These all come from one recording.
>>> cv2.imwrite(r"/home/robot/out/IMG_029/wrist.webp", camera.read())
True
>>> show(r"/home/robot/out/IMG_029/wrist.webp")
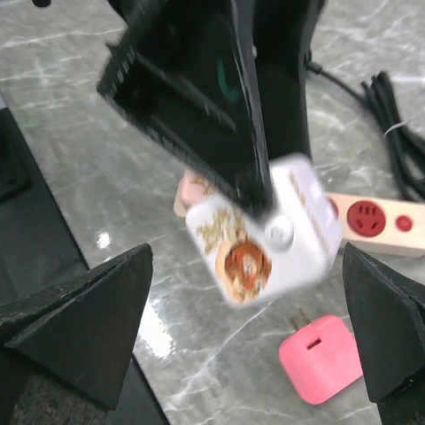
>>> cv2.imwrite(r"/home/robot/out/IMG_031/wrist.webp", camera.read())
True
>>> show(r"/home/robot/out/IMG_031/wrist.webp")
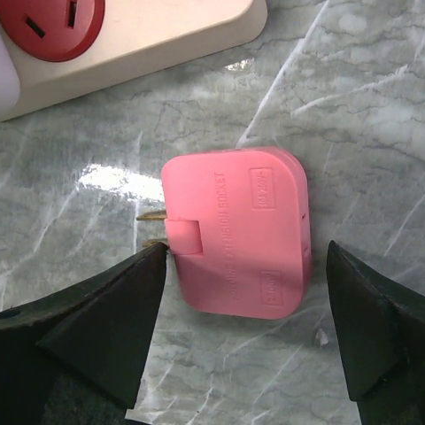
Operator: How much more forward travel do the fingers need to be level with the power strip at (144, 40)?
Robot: About 3.1 cm along the axis.
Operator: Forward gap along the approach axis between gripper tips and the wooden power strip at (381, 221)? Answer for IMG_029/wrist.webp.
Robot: Roughly 12.0 cm.
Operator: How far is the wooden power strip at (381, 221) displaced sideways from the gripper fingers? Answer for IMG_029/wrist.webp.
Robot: Just about 12.1 cm to the right.
